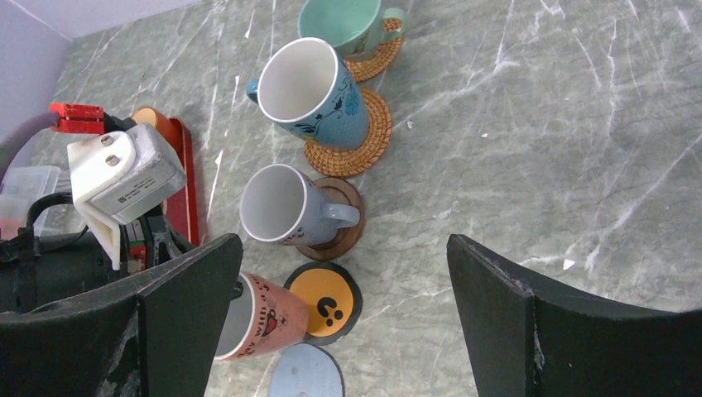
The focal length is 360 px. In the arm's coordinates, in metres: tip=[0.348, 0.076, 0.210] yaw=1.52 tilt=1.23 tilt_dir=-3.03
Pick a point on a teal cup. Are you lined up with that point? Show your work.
Teal cup: pixel (344, 22)
Where the gripper would land, going straight down: (444, 282)
Gap right in the image ≈ -0.085 m
Gap up in the image ≈ 0.290 m
Image right, in the arm's axes = (cos(yaw), sin(yaw)) = (cos(1.52), sin(1.52)) = (0.051, 0.999)
Image up, in the arm's axes = (-sin(yaw), cos(yaw)) = (-0.999, 0.051)
Move = gap right × image right + gap up × image up = -0.085 × (0.051, 0.999) + 0.290 × (-0.999, 0.051) = (-0.294, -0.070) m
Goal = tip + move = (0.348, 0.076) + (-0.294, -0.070) = (0.054, 0.006) m
Distance to move = √((-0.294)² + (-0.070)²) = 0.302 m
Lined up (within 0.02 m)? 0.302 ≥ 0.02, so no
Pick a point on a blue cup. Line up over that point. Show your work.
Blue cup: pixel (305, 94)
Where the gripper would land, going straight down: (444, 282)
Gap right in the image ≈ -0.107 m
Gap up in the image ≈ 0.178 m
Image right, in the arm's axes = (cos(yaw), sin(yaw)) = (cos(1.52), sin(1.52)) = (0.051, 0.999)
Image up, in the arm's axes = (-sin(yaw), cos(yaw)) = (-0.999, 0.051)
Move = gap right × image right + gap up × image up = -0.107 × (0.051, 0.999) + 0.178 × (-0.999, 0.051) = (-0.183, -0.098) m
Goal = tip + move = (0.348, 0.076) + (-0.183, -0.098) = (0.165, -0.022) m
Distance to move = √((-0.183)² + (-0.098)²) = 0.208 m
Lined up before moving (within 0.02 m)? 0.208 ≥ 0.02, so no
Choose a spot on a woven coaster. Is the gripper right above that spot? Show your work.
Woven coaster: pixel (337, 163)
Where the gripper would land, going straight down: (444, 282)
Gap right in the image ≈ -0.106 m
Gap up in the image ≈ 0.130 m
Image right, in the arm's axes = (cos(yaw), sin(yaw)) = (cos(1.52), sin(1.52)) = (0.051, 0.999)
Image up, in the arm's axes = (-sin(yaw), cos(yaw)) = (-0.999, 0.051)
Move = gap right × image right + gap up × image up = -0.106 × (0.051, 0.999) + 0.130 × (-0.999, 0.051) = (-0.135, -0.099) m
Goal = tip + move = (0.348, 0.076) + (-0.135, -0.099) = (0.213, -0.023) m
Distance to move = √((-0.135)² + (-0.099)²) = 0.167 m
Lined up (within 0.02 m)? 0.167 ≥ 0.02, so no
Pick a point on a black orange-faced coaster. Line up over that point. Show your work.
Black orange-faced coaster: pixel (320, 281)
Where the gripper would land, going straight down: (444, 282)
Gap right in the image ≈ -0.125 m
Gap up in the image ≈ 0.005 m
Image right, in the arm's axes = (cos(yaw), sin(yaw)) = (cos(1.52), sin(1.52)) = (0.051, 0.999)
Image up, in the arm's axes = (-sin(yaw), cos(yaw)) = (-0.999, 0.051)
Move = gap right × image right + gap up × image up = -0.125 × (0.051, 0.999) + 0.005 × (-0.999, 0.051) = (-0.011, -0.125) m
Goal = tip + move = (0.348, 0.076) + (-0.011, -0.125) = (0.337, -0.049) m
Distance to move = √((-0.011)² + (-0.125)²) = 0.125 m
Lined up before moving (within 0.02 m)? 0.125 ≥ 0.02, so no
